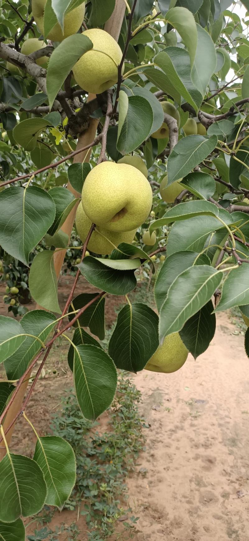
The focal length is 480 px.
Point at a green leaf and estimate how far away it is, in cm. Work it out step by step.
Location: (64, 62)
Endpoints: (49, 104), (81, 34)
Apparent size = sqrt((81 - 49)**2 + (104 - 34)**2) = 77 px
Real size ~ 8.4 cm
Distance = focal length * real size / apparent size = 480 * 8.4 / 77 = 52.4 cm
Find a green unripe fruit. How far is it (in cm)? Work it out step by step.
Location: (168, 355)
Endpoints: (153, 371), (182, 340)
Apparent size = sqrt((182 - 153)**2 + (371 - 340)**2) = 42 px
Real size ~ 5.6 cm
Distance = focal length * real size / apparent size = 480 * 5.6 / 42 = 64.0 cm
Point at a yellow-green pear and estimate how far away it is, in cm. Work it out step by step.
Location: (116, 197)
Endpoints: (89, 172), (144, 221)
Apparent size = sqrt((144 - 89)**2 + (221 - 172)**2) = 74 px
Real size ~ 8.7 cm
Distance = focal length * real size / apparent size = 480 * 8.7 / 74 = 56.4 cm
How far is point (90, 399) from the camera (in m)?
0.506
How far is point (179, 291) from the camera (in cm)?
41.4
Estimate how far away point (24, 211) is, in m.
0.564
